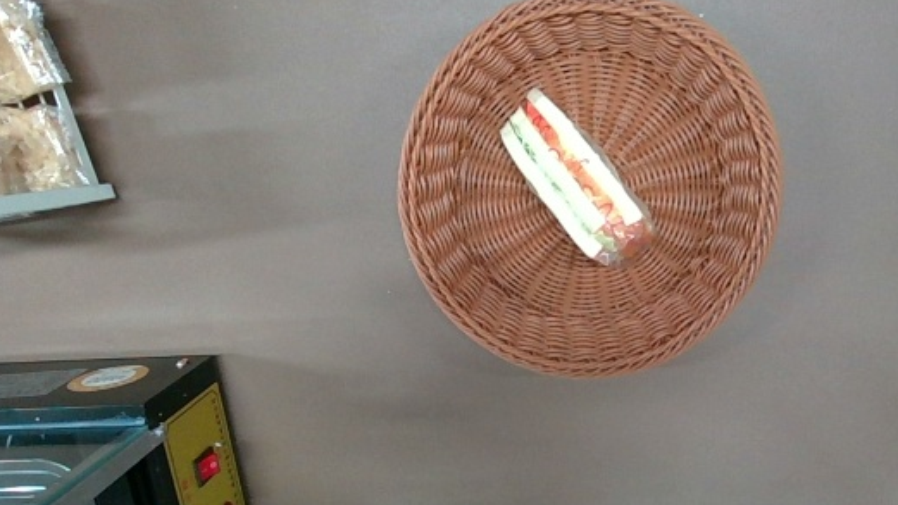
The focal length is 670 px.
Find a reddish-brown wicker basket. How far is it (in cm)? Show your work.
Pixel: (636, 69)
Edges: (400, 181), (779, 181)
Apparent span = 779 − 400 = 379 px
Real span ≈ 28.9 cm
Distance = focal length × real span / apparent span = 670 × 28.9 / 379 = 51.1 cm
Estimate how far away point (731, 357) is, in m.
0.61
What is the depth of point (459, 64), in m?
0.48
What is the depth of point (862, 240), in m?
0.57
